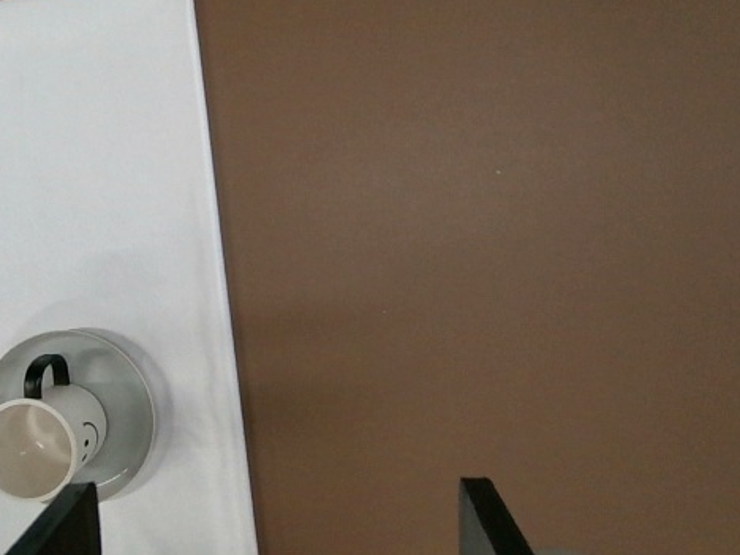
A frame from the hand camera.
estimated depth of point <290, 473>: 24.7in
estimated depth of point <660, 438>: 25.0in
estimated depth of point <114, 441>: 24.2in
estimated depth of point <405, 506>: 24.8in
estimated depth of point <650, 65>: 24.1in
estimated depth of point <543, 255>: 24.4in
